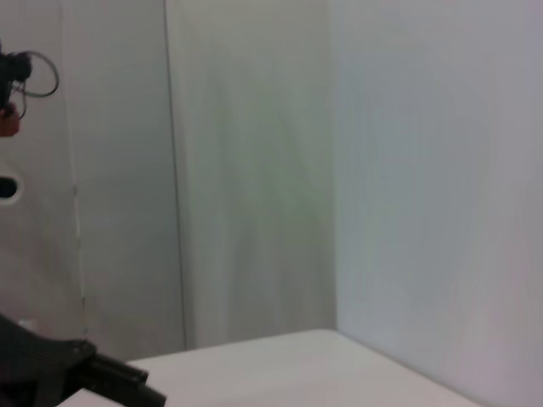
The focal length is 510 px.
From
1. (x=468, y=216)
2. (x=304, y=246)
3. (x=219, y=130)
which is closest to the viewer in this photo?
(x=468, y=216)

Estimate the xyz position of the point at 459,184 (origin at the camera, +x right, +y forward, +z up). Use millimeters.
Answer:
(199, 547, 20)

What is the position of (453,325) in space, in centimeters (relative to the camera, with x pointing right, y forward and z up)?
(20.1, 57.3, -13.6)

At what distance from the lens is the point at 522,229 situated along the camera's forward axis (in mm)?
478

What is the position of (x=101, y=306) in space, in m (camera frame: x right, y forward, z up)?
(-0.588, 1.809, -0.360)

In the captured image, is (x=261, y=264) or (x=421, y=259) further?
(x=261, y=264)

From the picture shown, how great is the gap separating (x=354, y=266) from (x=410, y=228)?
5.57 inches

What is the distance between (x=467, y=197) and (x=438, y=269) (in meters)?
0.096

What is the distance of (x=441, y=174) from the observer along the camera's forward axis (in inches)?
22.49

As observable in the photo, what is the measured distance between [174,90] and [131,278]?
0.673m

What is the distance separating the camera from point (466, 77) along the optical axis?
0.530 m

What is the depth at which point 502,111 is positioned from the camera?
0.491 metres

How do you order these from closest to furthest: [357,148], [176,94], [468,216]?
1. [468,216]
2. [357,148]
3. [176,94]

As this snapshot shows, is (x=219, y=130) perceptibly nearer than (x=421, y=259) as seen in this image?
No

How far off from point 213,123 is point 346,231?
2.590ft

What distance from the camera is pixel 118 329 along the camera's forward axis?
1.825 m

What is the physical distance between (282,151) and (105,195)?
0.966 m

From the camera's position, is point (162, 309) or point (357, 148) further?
point (162, 309)

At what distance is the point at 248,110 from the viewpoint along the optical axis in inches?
47.61

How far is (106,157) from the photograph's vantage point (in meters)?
1.815

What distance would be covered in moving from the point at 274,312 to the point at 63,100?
1122 mm

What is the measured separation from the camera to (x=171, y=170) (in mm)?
1868

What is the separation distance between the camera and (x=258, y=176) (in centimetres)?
118.2
